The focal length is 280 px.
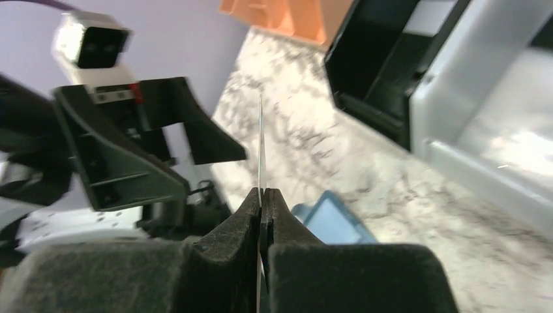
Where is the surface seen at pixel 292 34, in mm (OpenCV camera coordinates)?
(21, -190, 430)

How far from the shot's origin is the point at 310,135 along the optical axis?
1.352 ft

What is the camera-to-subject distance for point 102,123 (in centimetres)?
21.4

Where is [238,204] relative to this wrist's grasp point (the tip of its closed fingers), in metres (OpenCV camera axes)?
(-0.070, 0.069, 0.388)

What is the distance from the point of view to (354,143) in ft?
1.132

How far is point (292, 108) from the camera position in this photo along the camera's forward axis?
0.461 m

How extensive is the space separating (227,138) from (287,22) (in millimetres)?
284

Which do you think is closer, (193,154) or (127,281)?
(127,281)

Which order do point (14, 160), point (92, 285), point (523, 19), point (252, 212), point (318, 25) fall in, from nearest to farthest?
point (92, 285) → point (252, 212) → point (523, 19) → point (14, 160) → point (318, 25)

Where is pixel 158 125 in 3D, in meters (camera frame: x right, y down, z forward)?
(-0.123, -0.034, 0.290)

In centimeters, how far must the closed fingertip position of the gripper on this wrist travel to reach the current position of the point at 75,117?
15.9

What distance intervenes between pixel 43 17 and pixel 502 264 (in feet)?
2.530

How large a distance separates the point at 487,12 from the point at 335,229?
23.9 cm

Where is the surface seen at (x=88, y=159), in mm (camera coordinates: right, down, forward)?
(-147, 1, 216)

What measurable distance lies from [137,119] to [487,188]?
0.306 m

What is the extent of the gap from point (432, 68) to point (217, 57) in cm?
58.4

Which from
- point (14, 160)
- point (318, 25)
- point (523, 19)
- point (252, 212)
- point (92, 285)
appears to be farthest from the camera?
point (318, 25)

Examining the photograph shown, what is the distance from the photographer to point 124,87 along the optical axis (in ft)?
0.882

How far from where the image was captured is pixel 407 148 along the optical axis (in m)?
0.251

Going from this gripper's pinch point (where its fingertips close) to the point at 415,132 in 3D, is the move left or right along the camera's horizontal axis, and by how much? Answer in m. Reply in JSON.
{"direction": "right", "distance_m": 0.118}

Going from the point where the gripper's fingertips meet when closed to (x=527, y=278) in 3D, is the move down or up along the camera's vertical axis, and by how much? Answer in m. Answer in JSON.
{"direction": "down", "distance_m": 0.067}

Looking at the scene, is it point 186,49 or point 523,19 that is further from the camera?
point 186,49

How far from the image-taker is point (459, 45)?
0.635 feet

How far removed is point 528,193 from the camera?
0.566 feet

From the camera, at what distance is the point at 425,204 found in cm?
26.4

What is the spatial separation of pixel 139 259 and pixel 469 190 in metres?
0.271

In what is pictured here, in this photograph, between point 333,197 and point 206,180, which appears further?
point 206,180
